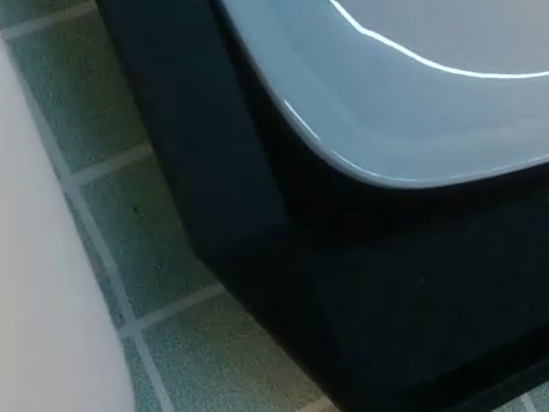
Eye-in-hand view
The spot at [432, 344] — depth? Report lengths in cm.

From the viewpoint of this photo, the spot at [432, 344] is 30.6 centimeters away.

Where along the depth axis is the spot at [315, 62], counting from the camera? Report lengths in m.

From the viewpoint of this photo, the spot at [315, 62] is 0.295 meters away.

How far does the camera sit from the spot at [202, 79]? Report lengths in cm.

The depth of the spot at [202, 79] is 26.9 centimeters.

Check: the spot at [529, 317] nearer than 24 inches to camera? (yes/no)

yes

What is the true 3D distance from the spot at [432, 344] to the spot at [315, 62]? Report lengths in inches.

The spot at [315, 62] lies at a distance from the spot at [432, 344] of about 3.2 inches.

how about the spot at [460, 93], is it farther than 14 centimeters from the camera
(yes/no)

yes

